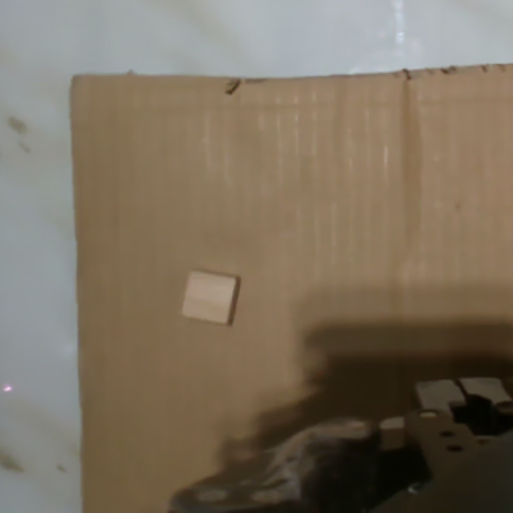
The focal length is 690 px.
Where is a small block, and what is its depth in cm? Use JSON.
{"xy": [213, 287], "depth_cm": 30.4}
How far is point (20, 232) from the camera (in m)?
0.312
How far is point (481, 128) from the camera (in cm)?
30.7
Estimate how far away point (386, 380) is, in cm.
30.8
